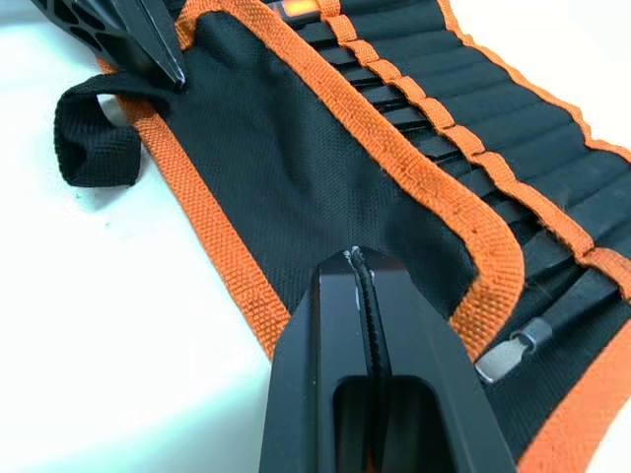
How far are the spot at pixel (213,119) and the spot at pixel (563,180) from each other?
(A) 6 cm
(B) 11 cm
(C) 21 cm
B
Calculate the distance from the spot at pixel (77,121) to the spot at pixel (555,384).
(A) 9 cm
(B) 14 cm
B
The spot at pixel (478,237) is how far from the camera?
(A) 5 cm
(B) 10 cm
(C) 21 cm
B
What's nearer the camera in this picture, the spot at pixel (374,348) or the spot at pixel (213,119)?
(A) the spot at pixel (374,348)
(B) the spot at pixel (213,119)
A
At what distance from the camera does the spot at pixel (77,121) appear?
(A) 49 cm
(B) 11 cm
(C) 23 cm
B
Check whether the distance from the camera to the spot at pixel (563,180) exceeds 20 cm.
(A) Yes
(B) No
B
